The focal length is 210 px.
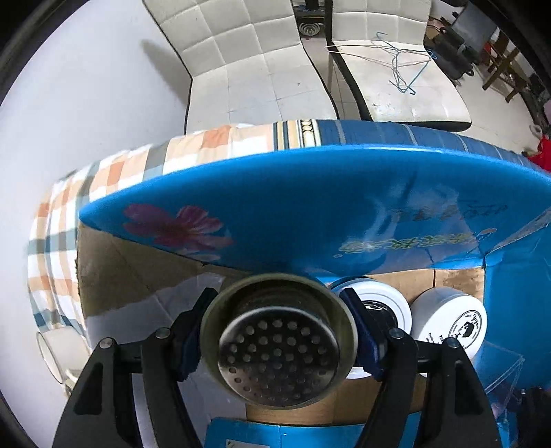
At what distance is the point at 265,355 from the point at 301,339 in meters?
0.014

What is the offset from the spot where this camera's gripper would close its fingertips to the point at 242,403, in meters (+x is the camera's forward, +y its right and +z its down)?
(0.014, -0.031, 0.118)

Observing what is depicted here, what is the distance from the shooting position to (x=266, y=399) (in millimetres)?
68

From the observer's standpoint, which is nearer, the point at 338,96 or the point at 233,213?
the point at 233,213

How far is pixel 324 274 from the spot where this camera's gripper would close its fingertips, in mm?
33

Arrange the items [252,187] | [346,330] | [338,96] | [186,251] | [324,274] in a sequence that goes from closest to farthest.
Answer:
1. [252,187]
2. [346,330]
3. [186,251]
4. [324,274]
5. [338,96]

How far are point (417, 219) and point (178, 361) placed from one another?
102 millimetres

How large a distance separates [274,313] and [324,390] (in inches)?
1.64

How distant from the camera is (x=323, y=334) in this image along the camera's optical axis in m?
0.065

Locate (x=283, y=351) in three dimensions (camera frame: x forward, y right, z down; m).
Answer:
(0.066, 0.002, 0.041)

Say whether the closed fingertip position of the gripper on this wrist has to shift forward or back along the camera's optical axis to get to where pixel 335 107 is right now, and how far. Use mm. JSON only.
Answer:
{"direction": "forward", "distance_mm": 314}

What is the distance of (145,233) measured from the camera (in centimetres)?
7.7

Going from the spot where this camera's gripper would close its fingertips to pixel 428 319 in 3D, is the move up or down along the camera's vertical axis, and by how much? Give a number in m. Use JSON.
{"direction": "down", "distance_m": 0.021}

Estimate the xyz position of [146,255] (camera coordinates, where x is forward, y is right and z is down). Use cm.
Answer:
(9.3, -6.7, 1.1)

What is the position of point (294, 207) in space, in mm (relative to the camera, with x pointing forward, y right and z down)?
(62, 5, -8)

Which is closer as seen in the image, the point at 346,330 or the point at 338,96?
the point at 346,330

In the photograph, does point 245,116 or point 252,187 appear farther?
point 245,116

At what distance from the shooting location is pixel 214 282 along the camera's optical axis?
0.127m

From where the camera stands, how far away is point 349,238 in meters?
0.084

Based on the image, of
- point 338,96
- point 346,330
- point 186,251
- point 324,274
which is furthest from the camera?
point 338,96

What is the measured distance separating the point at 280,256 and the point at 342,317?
0.043 meters

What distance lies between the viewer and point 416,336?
0.106m

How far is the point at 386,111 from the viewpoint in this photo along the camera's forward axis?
0.420 meters

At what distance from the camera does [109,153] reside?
1.367 ft

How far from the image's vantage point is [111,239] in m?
0.077

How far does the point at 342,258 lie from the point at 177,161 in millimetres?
164

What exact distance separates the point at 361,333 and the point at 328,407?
13.0 centimetres
